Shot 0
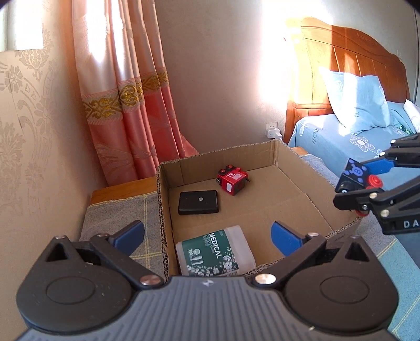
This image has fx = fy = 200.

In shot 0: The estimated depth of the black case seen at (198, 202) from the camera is 332mm.
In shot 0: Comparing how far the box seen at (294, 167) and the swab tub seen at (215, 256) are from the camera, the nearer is the swab tub.
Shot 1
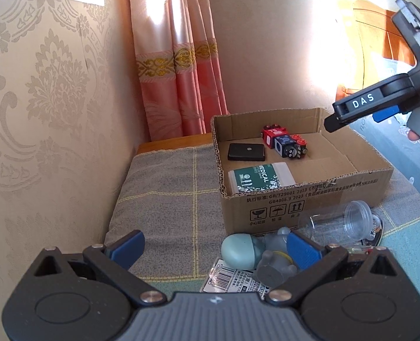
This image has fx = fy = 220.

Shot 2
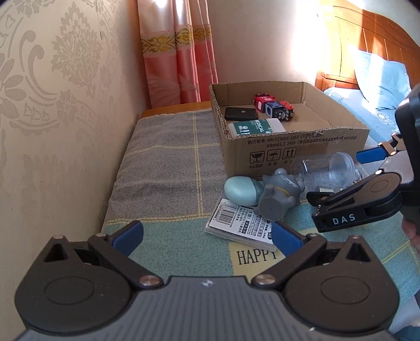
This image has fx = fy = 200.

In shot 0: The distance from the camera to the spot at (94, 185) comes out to 450mm.
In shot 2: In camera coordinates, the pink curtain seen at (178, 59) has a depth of 512mm.
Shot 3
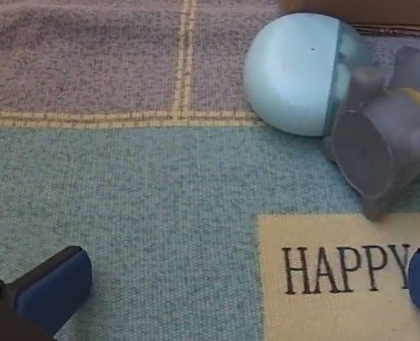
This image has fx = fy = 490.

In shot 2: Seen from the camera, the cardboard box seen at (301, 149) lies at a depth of 254mm.
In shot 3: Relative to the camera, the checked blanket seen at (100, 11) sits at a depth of 215mm.
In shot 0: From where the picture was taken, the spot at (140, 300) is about 47mm away.
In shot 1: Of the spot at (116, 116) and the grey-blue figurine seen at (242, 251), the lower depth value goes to the grey-blue figurine seen at (242, 251).
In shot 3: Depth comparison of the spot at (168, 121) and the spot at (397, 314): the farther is the spot at (168, 121).
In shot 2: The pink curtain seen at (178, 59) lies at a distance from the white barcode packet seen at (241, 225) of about 506mm.
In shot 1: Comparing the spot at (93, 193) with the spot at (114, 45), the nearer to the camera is the spot at (93, 193).
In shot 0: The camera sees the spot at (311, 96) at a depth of 934mm.
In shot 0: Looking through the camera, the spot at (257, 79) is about 1022mm away.
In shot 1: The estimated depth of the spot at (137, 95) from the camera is 552mm.
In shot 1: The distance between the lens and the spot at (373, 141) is 762mm.
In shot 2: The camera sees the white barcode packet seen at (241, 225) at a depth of 221mm.
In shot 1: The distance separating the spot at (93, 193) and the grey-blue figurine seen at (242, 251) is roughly 240mm.
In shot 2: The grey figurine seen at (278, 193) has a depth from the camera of 203mm.
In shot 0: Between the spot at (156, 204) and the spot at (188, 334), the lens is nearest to the spot at (188, 334).
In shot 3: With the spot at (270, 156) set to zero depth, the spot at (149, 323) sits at -32mm.
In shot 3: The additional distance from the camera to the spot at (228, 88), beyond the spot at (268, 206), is 29mm.
